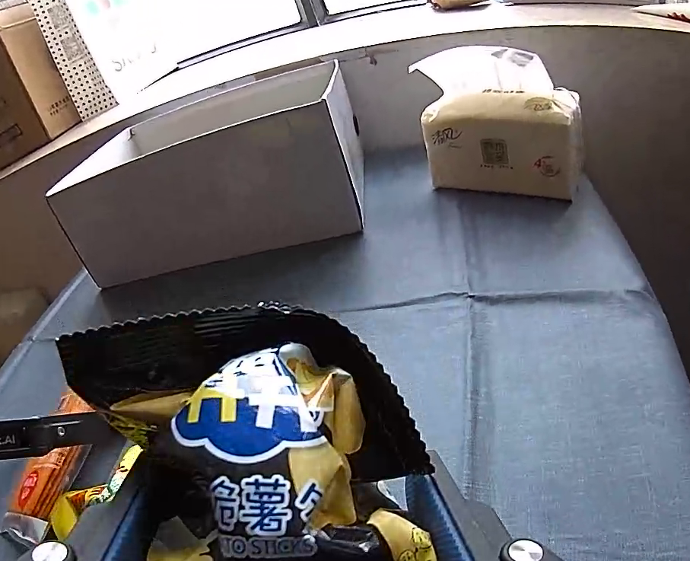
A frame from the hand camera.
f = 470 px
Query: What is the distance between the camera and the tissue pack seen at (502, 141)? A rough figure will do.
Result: 37 centimetres
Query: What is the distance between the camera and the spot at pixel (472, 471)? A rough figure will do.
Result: 20 centimetres
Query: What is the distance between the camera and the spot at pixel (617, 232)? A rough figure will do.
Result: 33 centimetres
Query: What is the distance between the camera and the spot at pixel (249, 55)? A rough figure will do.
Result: 76 centimetres
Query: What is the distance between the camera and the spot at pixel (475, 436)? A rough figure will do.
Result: 22 centimetres
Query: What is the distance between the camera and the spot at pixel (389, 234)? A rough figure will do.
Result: 39 centimetres
